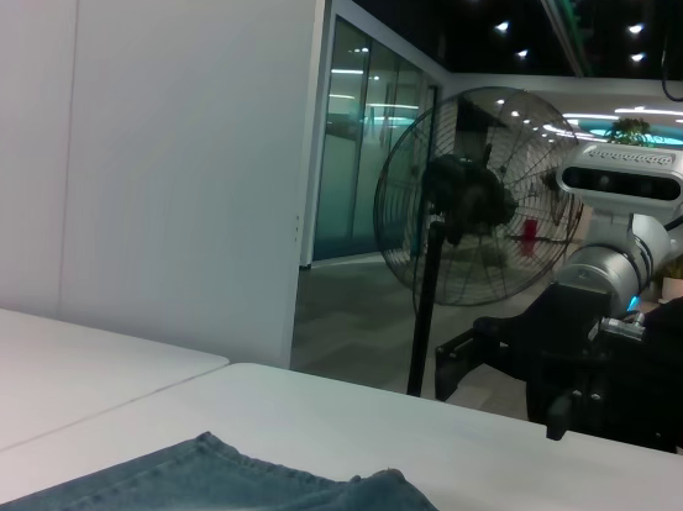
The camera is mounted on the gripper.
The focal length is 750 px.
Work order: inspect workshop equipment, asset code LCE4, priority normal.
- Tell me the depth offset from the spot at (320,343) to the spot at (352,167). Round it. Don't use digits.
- Two hundred sixty-two centimetres.
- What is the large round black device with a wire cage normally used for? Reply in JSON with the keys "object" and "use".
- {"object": "fan", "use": "moving air to cool or ventilate a space"}
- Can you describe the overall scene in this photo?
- This is an indoor space, probably an office or lab, with white tabletops in front and a pale partition on the left. A robot arm with a black gripper reaches in from the right, near a large black fan. Glass panels and ceiling lights can be seen in the background, and some blue denim lies at the bottom of the view.
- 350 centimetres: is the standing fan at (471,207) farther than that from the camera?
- No.
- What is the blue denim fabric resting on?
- The blue denim fabric is resting on a white table.
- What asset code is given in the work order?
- The asset code given in the work order is LCE4.
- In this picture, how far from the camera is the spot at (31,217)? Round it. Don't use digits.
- One hundred seventeen centimetres.
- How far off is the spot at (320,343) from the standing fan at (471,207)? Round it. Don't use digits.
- Two hundred thirty centimetres.
